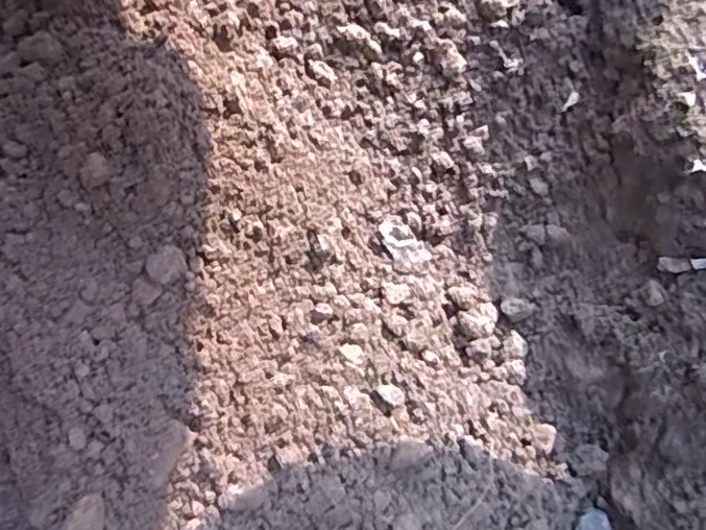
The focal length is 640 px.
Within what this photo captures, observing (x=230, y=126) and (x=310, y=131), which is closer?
(x=230, y=126)

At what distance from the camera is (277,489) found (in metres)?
0.349

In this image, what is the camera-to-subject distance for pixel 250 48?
1.273 feet

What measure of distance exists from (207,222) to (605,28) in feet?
0.896

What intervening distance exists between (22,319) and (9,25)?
197 millimetres

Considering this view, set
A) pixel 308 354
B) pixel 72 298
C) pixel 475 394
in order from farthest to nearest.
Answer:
pixel 475 394 → pixel 308 354 → pixel 72 298

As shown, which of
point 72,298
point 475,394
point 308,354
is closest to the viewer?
point 72,298

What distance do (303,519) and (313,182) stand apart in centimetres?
19.1

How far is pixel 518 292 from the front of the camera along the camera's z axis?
1.490 ft

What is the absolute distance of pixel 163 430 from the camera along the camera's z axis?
313mm

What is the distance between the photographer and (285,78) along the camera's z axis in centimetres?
39.8

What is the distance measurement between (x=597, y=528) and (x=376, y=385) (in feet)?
0.586

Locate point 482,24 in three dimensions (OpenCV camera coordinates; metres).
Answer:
(0.083, -0.160, 0.433)

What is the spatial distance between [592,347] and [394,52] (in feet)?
0.755

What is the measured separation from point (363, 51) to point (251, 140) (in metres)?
0.116

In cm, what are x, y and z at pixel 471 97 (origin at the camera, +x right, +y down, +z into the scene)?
(7.8, -11.4, 44.2)

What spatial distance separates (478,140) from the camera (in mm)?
443

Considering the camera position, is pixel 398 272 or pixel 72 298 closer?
pixel 72 298

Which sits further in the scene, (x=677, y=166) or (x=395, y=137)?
(x=395, y=137)

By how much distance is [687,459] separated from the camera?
404mm

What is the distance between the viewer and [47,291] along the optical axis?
1.043ft

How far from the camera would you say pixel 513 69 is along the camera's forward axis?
432mm

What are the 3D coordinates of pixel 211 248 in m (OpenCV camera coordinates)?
(-0.077, -0.009, 0.337)
